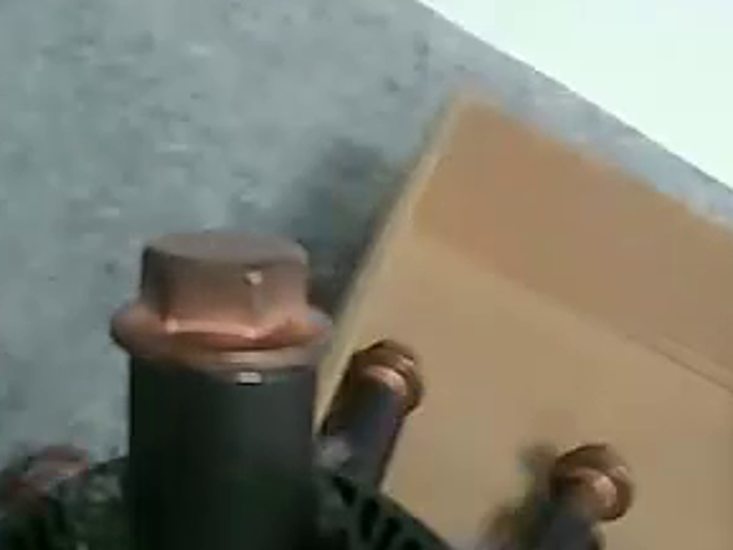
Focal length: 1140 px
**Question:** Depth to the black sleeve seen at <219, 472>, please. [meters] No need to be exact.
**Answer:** 0.11 meters.

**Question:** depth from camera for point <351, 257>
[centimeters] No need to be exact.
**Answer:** 35 centimeters.

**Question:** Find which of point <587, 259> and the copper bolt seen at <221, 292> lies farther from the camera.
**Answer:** Point <587, 259>.

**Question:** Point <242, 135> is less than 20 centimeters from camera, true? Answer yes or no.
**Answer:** No.

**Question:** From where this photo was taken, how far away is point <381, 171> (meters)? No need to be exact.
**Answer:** 0.39 meters.

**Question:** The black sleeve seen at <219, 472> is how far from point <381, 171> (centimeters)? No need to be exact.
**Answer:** 29 centimeters.

